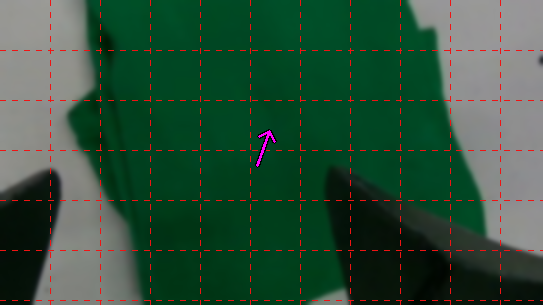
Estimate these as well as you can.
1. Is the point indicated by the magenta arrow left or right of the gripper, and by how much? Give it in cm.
The left-right offset of the point indicated by the magenta arrow with respect to the end effector is 4.1 centimeters right.
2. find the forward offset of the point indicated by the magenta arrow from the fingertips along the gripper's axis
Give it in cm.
To be level with the point indicated by the magenta arrow, the gripper must still advance 9.3 centimeters.
